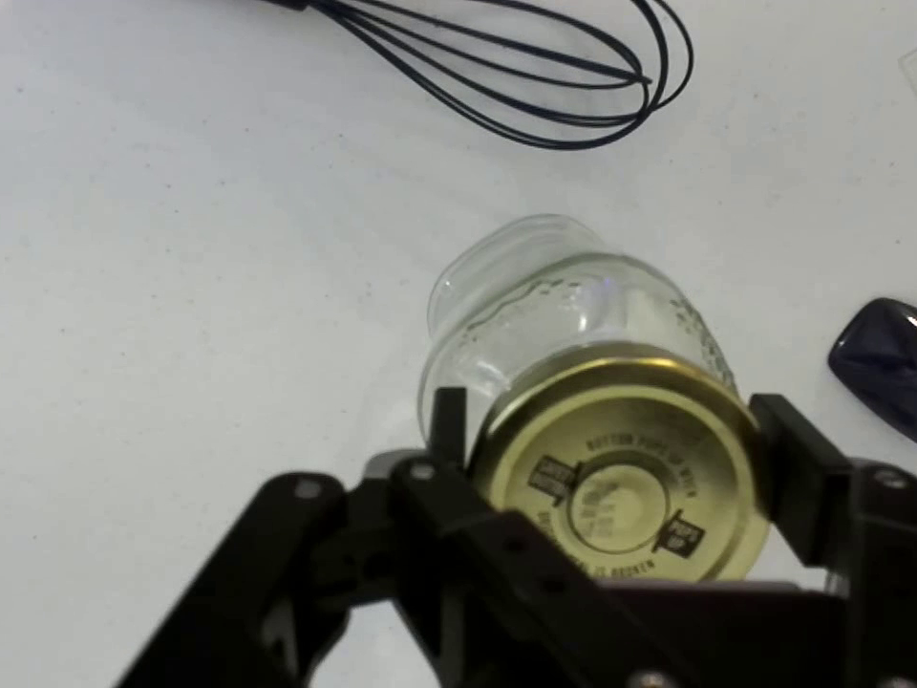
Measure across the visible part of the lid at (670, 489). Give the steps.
Real size: about 6.4 cm
Edge pixels: (517, 380), (758, 552)
Apparent size = sqrt((758 - 517)^2 + (552 - 380)^2) = 296 px
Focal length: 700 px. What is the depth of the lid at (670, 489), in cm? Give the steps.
Depth = focal length * real size / apparent size = 700 * 6.4 / 296 = 15.1 cm
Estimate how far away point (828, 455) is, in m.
0.132
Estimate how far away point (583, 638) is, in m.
0.075
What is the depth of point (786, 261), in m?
0.313
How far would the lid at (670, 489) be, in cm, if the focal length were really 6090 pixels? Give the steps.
Depth = focal length * real size / apparent size = 6090 * 6.4 / 296 = 131.7 cm
